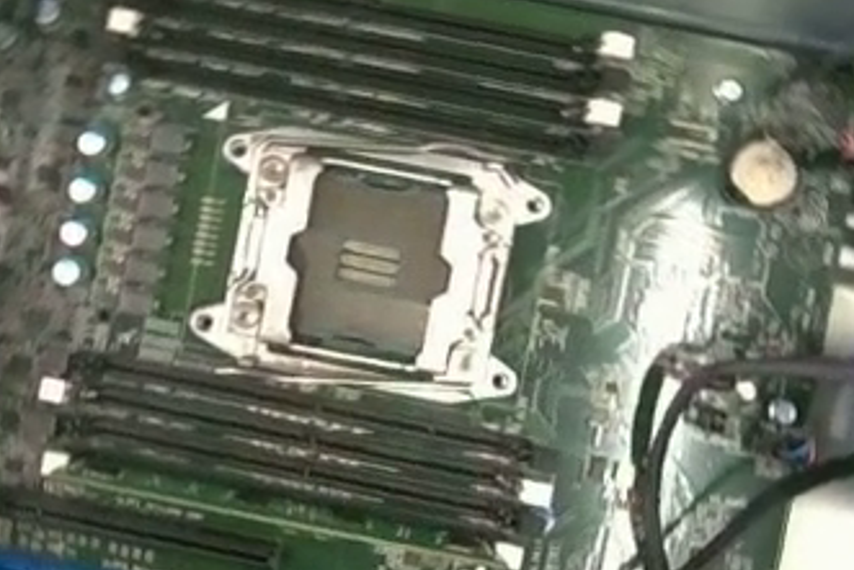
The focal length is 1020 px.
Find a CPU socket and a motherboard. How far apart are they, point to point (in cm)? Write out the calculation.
CPU socket: pixel (372, 248), depth: about 31.7 cm
Motherboard: pixel (274, 274), depth: about 31.5 cm
Offset in the image plane: about 3.1 cm
Depth offset = 31.7 - 31.5 = 0.2 cm
Straight-line distance = sqrt(offset in the image plane^2 + depth offset^2) = sqrt(3.1^2 + 0.2^2) = 3.1 cm
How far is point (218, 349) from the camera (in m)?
0.32
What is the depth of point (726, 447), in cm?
31.4
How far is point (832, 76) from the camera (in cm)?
31.4
